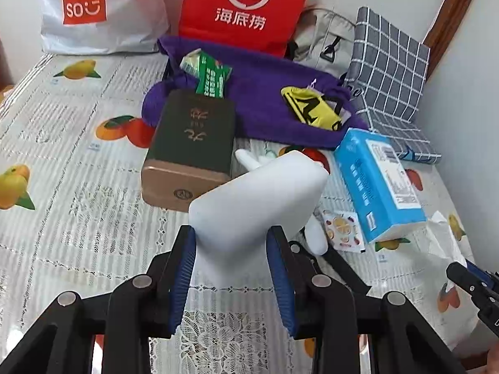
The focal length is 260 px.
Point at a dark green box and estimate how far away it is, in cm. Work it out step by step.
Pixel: (189, 149)
Endpoints: (151, 141), (231, 165)
Size in pixels = √((231 - 151)² + (165 - 141)²) = 84 px
Actual size ≈ 7.7 cm
Distance = focal length × actual size / size in pixels = 260 × 7.7 / 84 = 23.8 cm
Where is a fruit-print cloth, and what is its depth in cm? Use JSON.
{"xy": [48, 212], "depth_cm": 21.2}
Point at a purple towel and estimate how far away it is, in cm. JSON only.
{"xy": [255, 104], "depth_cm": 40.4}
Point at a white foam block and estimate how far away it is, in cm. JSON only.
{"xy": [260, 200], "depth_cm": 12.0}
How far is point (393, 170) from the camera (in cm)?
30.6
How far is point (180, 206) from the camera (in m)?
0.250
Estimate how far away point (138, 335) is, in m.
0.053
